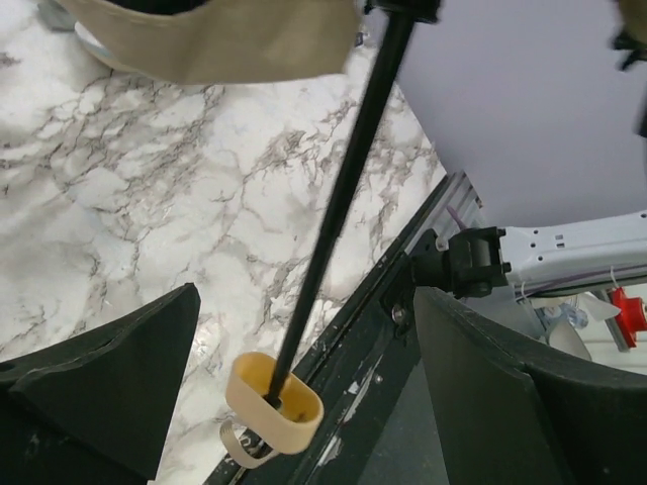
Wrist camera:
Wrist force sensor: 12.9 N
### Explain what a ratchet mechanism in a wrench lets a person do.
It lets them keep turning a fastener in one direction by swinging the handle back and forth without taking the wrench off.

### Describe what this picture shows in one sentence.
Two dark gripper fingers reach over a white marbled surface, with a black rod running down into a beige, cup-like end piece between them and a white mechanical arm off to the right.

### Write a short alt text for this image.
A black rod with a beige end piece between two dark gripper fingers above a marbled tabletop.

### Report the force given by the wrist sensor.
The wrist sensor reads 12.9 N.

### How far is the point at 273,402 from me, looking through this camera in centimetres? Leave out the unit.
19.4

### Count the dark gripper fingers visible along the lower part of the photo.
There are two dark gripper fingers.

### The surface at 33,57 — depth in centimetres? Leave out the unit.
33.1

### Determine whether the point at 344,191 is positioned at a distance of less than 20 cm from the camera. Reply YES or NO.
YES

